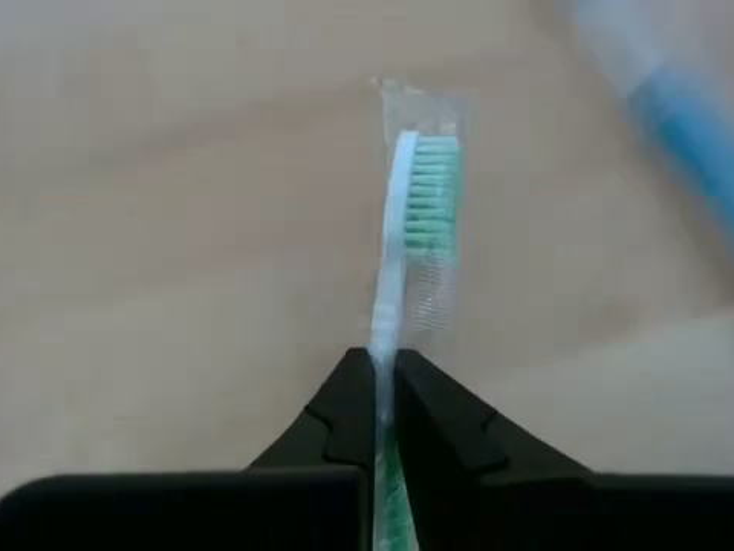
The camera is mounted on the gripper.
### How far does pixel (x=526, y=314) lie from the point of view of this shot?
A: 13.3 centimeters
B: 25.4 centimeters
A

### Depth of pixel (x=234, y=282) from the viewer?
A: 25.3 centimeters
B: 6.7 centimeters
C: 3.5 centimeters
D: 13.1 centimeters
D

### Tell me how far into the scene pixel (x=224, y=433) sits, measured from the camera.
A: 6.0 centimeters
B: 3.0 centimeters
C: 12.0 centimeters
C

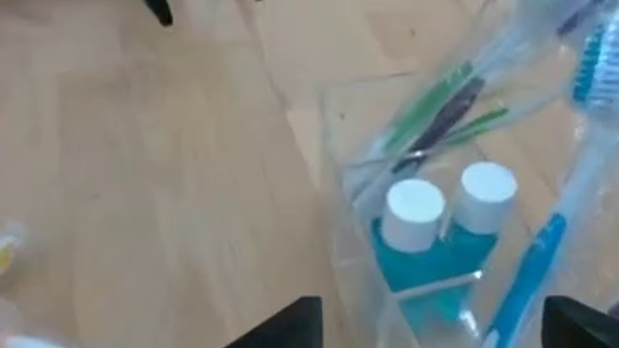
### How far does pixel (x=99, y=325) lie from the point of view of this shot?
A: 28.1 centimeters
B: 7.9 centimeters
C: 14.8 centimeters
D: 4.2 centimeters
A

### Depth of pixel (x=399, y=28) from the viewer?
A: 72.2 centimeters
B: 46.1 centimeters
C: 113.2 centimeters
B

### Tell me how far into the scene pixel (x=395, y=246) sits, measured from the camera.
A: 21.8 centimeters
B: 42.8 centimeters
A

